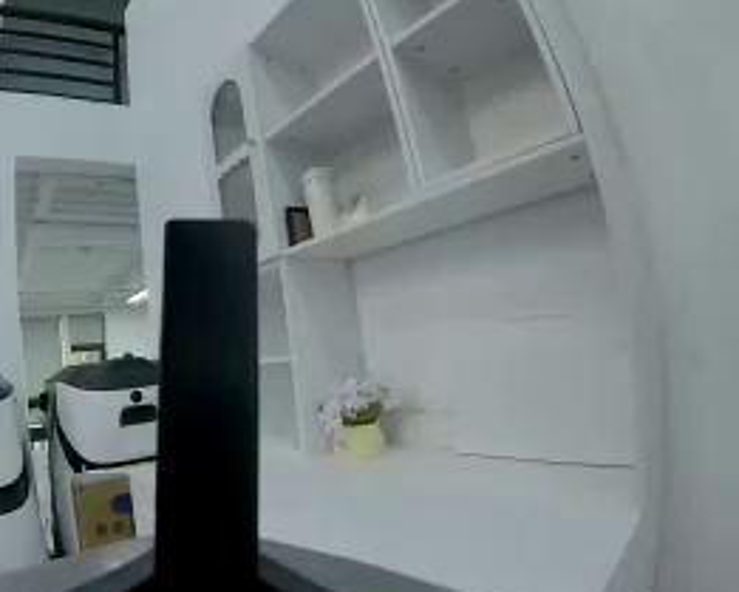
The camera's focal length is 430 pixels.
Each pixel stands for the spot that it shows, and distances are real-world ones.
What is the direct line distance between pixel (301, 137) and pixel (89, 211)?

Straight-line distance, pixel (301, 137) to pixel (89, 211): 289.9 cm.

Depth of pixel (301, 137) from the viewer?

The depth of pixel (301, 137) is 109.1 cm.

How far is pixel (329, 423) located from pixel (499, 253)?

Between pixel (329, 423) and pixel (499, 253), the distance is 51.3 cm.

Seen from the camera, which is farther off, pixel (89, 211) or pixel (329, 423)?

When pixel (89, 211) and pixel (329, 423) are compared by camera distance, the farther is pixel (89, 211).

